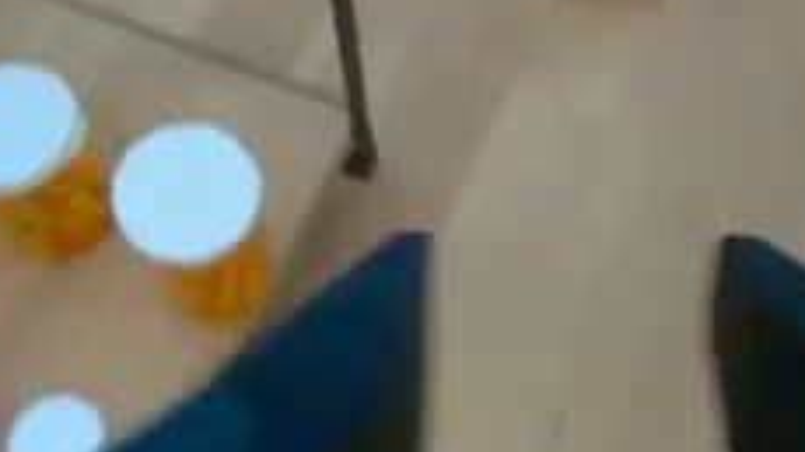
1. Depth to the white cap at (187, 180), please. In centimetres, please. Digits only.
35.4
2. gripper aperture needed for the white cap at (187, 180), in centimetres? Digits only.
4.5
